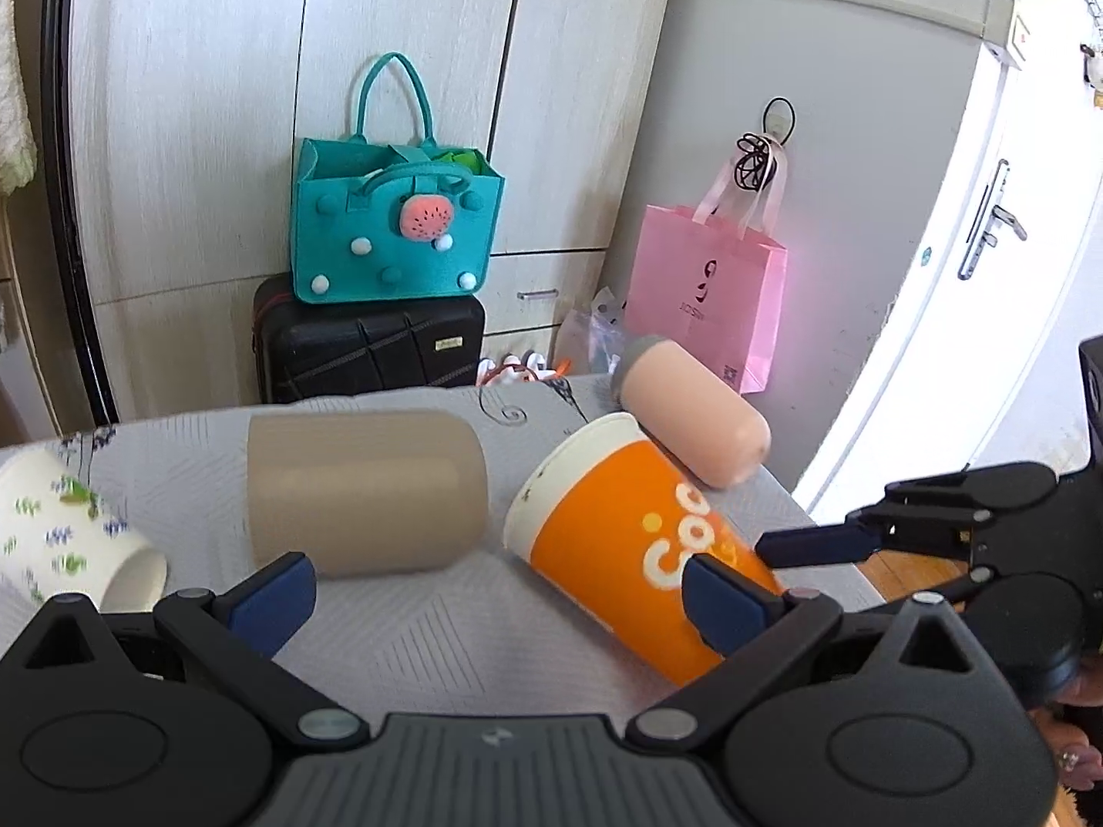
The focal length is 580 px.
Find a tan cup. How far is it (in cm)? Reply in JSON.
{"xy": [381, 492], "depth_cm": 24.2}
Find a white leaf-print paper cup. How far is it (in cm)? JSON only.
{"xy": [47, 533], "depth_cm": 18.4}
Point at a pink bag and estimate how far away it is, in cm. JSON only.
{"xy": [707, 276], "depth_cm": 92.4}
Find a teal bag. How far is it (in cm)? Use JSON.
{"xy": [381, 220], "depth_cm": 73.9}
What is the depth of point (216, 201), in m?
0.780
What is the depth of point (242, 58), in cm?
65.9
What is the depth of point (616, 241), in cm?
122.2
